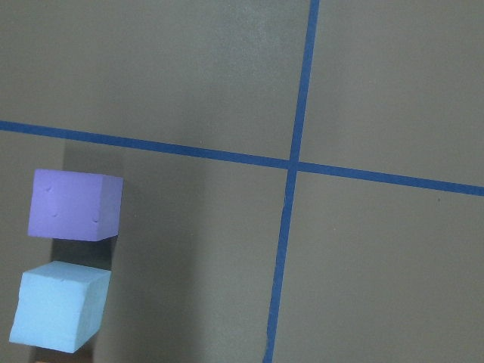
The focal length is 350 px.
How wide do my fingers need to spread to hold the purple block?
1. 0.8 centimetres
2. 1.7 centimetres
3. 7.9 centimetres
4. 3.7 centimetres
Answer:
3
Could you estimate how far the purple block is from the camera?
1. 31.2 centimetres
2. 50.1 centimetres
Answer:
1
